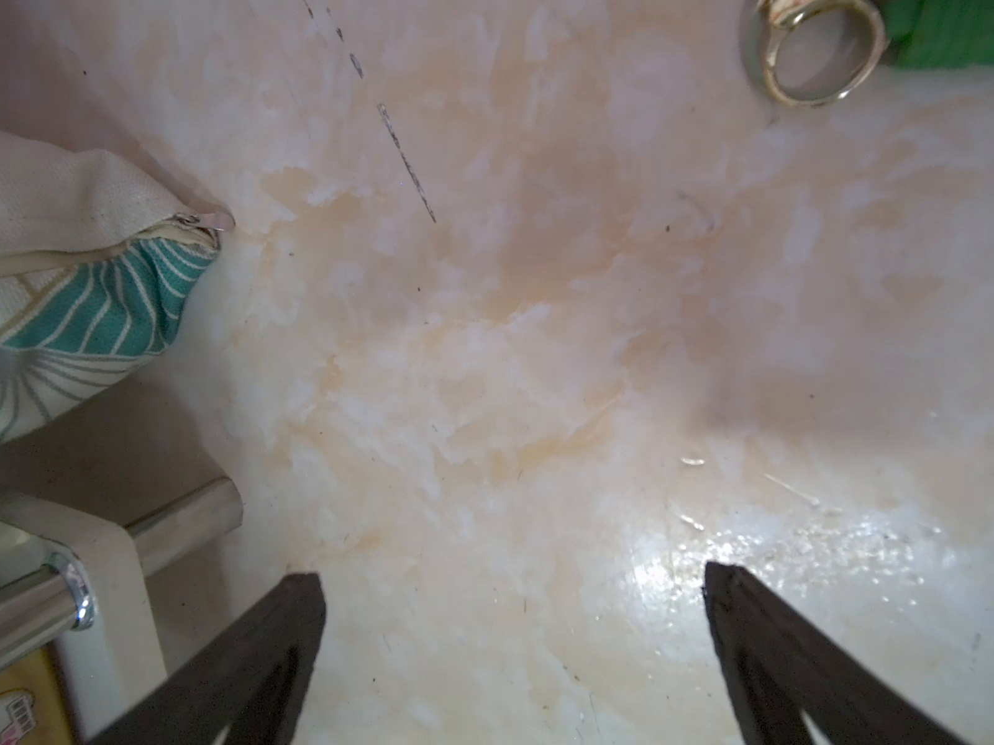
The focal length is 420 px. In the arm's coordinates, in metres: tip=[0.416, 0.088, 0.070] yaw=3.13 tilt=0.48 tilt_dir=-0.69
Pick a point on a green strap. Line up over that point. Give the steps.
Green strap: pixel (939, 32)
Going straight down, the gripper lands at: (576, 491)
Error right in the image ≈ 0.079 m
Error up in the image ≈ 0.117 m
Image right, in the arm's axes = (cos(yaw), sin(yaw)) = (cos(3.13), sin(3.13)) = (-1.000, 0.012)
Image up, in the arm's axes = (-sin(yaw), cos(yaw)) = (-0.012, -1.000)
Move = error right × image right + error up × image up = 0.079 × (-1.000, 0.012) + 0.117 × (-0.012, -1.000) = (-0.080, -0.116) m
New position = tip + move = (0.416, 0.088) + (-0.080, -0.116) = (0.336, -0.028) m
Distance to move = √((-0.080)² + (-0.116)²) = 0.141 m
Lined up already (within 0.02 m)? 0.141 ≥ 0.02, so no
